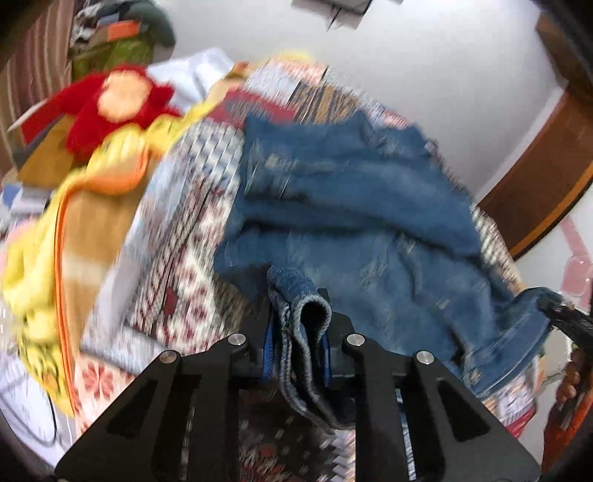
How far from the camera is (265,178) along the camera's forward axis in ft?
0.900

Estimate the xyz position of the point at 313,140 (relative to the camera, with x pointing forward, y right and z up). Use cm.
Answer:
(35.0, 2.7, 16.0)

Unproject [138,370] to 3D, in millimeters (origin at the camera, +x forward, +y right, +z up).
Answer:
(152, -153, -127)

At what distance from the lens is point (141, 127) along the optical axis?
1.093 ft

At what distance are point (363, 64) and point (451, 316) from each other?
1524 mm

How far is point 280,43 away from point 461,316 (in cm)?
156.8

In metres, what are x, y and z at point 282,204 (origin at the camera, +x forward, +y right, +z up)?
(0.275, -0.017, 0.041)

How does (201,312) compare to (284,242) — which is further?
(284,242)

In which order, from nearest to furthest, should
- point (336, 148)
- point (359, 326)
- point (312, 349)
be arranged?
1. point (312, 349)
2. point (359, 326)
3. point (336, 148)

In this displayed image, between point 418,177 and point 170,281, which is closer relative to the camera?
point 170,281

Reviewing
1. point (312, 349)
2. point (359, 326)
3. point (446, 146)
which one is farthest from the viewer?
point (446, 146)

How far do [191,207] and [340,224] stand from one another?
18.5 centimetres

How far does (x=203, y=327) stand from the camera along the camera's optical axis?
204 mm

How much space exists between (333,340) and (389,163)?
13.37 inches

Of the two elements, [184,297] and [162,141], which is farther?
[162,141]

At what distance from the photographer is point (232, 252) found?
243 millimetres

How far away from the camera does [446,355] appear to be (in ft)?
0.597

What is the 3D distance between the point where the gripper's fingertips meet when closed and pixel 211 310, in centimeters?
12.7

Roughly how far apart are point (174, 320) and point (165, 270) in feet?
0.179

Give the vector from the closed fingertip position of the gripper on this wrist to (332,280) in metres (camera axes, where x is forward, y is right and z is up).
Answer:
(0.106, 0.038, -0.010)

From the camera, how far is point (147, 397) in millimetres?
46

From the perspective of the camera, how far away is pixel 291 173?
11.49 inches

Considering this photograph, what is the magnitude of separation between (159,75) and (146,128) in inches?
13.05

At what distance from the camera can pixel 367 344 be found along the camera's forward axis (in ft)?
0.240

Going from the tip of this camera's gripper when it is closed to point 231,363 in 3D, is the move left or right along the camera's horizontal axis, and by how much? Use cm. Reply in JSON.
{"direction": "left", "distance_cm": 2.2}

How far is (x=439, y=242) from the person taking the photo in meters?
0.308

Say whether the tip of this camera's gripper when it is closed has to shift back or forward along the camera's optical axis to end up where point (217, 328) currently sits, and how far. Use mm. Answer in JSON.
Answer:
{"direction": "forward", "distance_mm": 77}
